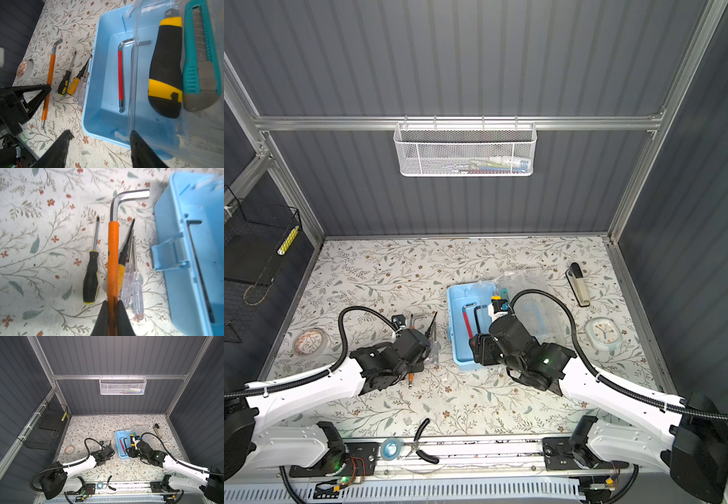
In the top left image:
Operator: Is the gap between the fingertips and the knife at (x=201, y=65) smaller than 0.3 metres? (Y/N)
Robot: Y
